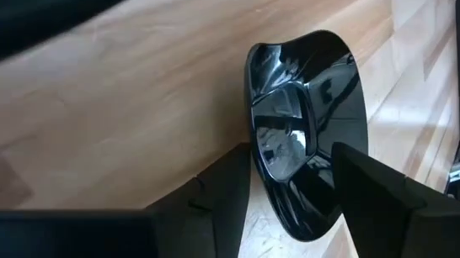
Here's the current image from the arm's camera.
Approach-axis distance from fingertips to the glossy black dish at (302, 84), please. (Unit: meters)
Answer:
0.016 m
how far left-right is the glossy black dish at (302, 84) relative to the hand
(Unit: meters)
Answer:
right: 0.005 m
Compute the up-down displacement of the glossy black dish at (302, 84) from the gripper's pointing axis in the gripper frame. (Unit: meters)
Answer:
up: 0.026 m
